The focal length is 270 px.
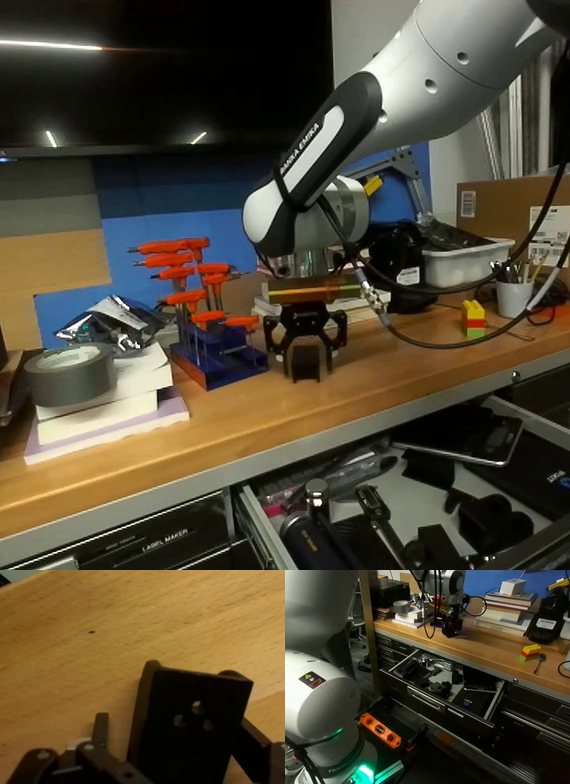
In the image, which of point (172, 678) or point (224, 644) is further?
point (224, 644)

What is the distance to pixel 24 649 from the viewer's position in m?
0.15

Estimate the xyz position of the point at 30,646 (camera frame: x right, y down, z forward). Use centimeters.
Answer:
(-6.4, -1.8, 15.3)

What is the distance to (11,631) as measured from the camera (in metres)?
0.15

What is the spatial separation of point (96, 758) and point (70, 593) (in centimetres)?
9.0

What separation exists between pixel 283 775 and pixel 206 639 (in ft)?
0.28

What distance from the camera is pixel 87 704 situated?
16.6 centimetres

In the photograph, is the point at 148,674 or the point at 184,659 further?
the point at 184,659

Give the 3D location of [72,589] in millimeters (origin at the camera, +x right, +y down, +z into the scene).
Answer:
(-38, -47, 147)

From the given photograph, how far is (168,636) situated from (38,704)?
0.09 meters

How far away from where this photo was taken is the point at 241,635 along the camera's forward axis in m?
0.16

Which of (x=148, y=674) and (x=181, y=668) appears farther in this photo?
(x=181, y=668)

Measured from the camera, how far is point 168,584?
15.2cm

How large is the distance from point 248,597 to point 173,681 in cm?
7.3

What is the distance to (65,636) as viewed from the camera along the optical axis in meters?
0.15

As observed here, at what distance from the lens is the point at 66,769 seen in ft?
0.35

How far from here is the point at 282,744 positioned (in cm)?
12.5

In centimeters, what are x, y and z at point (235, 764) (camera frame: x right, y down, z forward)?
(6.2, 5.8, 18.6)

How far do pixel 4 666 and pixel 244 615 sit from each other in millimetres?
141

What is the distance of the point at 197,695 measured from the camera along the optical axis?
124mm

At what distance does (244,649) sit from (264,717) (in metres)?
0.05
